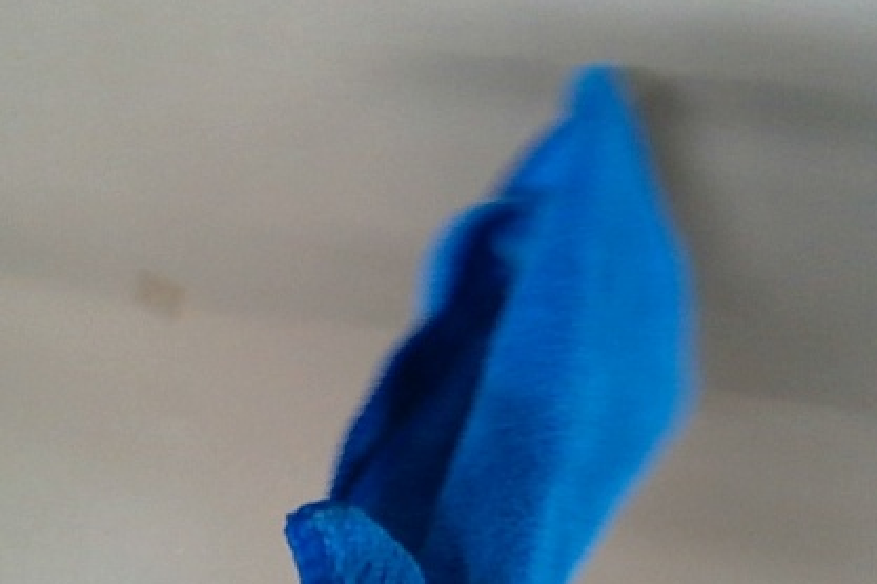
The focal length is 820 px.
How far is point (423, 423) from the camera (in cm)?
26.6
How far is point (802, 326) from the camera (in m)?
0.37
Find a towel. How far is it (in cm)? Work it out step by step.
Position in the image: (537, 385)
Opposite edges: (396, 350), (621, 501)
Apparent span = √((621 - 396)² + (501 - 350)²) = 271 px
Physical span ≈ 9.6 cm
Depth = focal length · physical span / apparent span = 820 · 9.6 / 271 = 29.0 cm
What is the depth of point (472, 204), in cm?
38.9
